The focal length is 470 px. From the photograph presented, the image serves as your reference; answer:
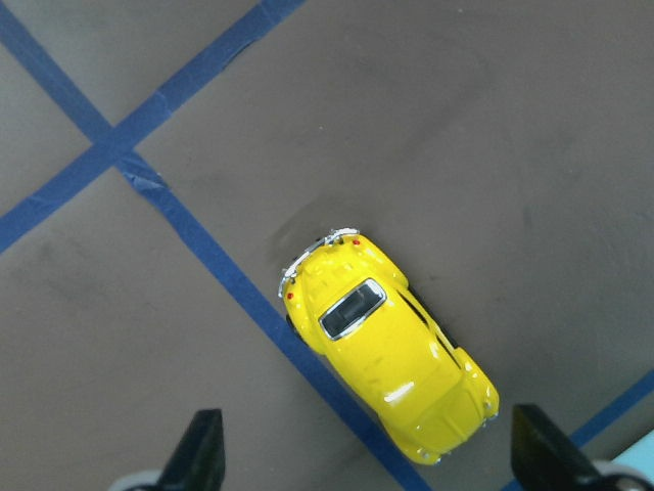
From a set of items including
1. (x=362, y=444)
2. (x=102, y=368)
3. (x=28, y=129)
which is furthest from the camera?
(x=362, y=444)

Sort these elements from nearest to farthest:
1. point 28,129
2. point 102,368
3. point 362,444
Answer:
point 28,129 → point 102,368 → point 362,444

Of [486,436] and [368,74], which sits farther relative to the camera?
[486,436]

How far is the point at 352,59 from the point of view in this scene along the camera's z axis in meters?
0.186

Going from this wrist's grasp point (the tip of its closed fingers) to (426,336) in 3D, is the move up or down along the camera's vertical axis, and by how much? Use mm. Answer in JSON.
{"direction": "up", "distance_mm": 26}

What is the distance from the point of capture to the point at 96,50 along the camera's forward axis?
17.5 centimetres

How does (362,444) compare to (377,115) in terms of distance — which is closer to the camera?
(377,115)

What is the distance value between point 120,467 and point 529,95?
0.238 meters

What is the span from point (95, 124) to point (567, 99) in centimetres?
19.1

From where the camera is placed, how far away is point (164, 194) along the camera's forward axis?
18.7 cm

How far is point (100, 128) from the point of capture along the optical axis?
18.0 cm

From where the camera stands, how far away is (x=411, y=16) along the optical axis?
7.28 inches

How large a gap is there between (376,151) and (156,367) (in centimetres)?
13.0

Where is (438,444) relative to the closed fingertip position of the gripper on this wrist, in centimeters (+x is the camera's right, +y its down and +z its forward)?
(3.2, 2.1, 3.1)

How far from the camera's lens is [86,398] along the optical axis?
19.9 cm

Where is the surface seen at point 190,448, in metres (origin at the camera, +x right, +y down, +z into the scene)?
(-0.036, 0.052, 0.120)

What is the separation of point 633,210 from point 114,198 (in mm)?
222

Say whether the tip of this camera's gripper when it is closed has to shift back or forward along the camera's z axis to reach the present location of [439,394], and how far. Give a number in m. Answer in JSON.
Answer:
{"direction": "forward", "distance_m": 0.020}

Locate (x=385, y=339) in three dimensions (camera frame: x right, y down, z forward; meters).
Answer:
(0.019, 0.035, 0.171)

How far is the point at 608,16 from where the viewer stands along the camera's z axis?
0.193m

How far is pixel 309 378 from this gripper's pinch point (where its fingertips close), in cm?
5.5

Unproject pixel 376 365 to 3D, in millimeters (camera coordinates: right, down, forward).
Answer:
(16, 45, 171)

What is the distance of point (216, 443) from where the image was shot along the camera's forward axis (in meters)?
0.137

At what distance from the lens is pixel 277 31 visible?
181 mm

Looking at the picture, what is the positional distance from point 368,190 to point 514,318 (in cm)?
9.0

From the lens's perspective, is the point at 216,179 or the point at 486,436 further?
the point at 486,436

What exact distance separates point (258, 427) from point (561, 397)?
0.144 meters
